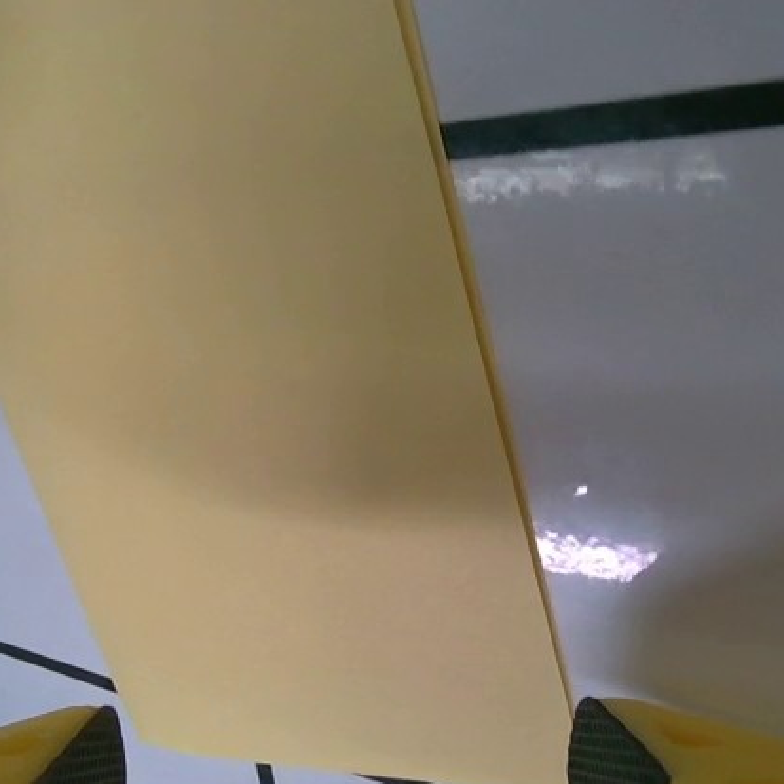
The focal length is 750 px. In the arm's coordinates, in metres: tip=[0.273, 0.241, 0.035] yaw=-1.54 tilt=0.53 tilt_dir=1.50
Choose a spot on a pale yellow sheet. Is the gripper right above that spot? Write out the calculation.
Pale yellow sheet: at (181, 198)
Spot straight below the gripper: (428, 633)
Offset right in the image ≈ -0.037 m
Offset up in the image ≈ 0.061 m
Image right, in the arm's axes = (cos(yaw), sin(yaw)) = (cos(-1.54), sin(-1.54)) = (0.031, -1.000)
Image up, in the arm's axes = (-sin(yaw), cos(yaw)) = (1.000, 0.031)
Move = offset right × image right + offset up × image up = -0.037 × (0.031, -1.000) + 0.061 × (1.000, 0.031) = (0.060, 0.039) m
New position = tip + move = (0.273, 0.241) + (0.060, 0.039) = (0.333, 0.280) m
Length of the move = √(0.060² + 0.039²) = 0.072 m
Lined up (within 0.02 m)? 0.072 ≥ 0.02, so no
